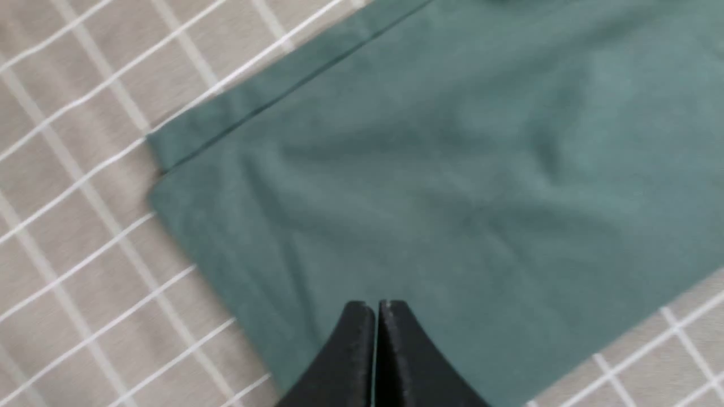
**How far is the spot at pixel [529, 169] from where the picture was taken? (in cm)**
~30.0 centimeters

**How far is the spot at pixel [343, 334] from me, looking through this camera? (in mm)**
~96 millimeters

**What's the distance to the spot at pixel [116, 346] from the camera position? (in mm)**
~304 millimeters

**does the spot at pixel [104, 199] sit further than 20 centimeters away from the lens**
yes

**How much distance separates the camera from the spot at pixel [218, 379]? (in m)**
~0.304 meters

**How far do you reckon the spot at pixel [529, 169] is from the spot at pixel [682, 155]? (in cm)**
~8.8 centimeters

